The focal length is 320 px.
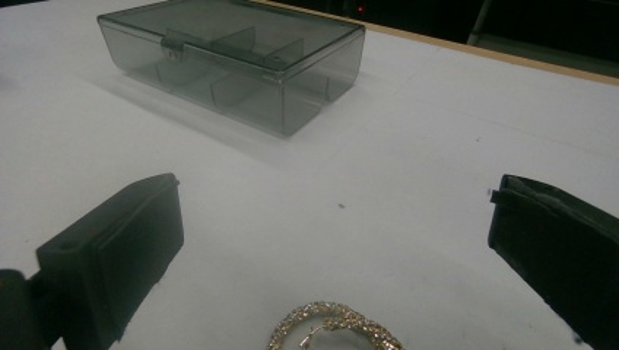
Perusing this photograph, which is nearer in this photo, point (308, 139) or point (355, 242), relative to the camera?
point (355, 242)

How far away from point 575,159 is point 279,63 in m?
0.22

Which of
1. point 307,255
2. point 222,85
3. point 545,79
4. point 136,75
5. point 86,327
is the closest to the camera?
point 86,327

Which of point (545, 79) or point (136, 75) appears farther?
point (545, 79)

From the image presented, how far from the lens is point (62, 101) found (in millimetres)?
245

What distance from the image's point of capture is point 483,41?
4.738ft

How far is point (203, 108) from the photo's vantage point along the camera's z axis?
247mm

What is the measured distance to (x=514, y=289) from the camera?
14.1cm

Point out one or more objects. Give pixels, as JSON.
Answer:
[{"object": "gold sparkly hoop", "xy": [336, 325]}]

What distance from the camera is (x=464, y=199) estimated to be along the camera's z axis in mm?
184

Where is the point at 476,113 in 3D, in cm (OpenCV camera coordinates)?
(14.1, -5.2, 26.5)

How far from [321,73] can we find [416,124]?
0.275ft

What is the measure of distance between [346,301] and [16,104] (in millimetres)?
281

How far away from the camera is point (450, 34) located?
1.46 metres

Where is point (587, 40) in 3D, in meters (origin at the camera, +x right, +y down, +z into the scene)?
(1.183, -0.572, 1.340)

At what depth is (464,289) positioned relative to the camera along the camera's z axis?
0.458ft

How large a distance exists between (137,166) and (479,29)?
1633mm

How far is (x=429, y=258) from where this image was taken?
0.495 ft
